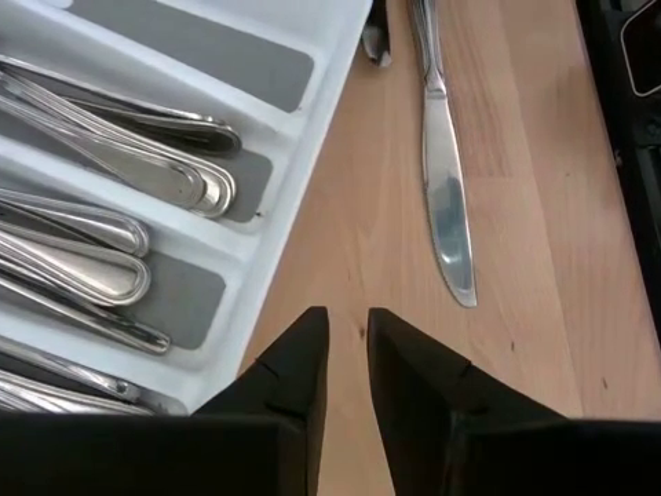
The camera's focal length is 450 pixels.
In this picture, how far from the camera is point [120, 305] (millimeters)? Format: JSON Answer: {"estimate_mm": 175}
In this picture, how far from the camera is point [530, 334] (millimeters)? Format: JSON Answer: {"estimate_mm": 215}
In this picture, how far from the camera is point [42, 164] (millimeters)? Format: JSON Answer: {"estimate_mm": 164}
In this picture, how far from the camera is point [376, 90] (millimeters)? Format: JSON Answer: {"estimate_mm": 232}
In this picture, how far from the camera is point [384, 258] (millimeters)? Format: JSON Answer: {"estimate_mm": 211}
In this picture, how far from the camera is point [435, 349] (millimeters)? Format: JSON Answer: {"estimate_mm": 82}
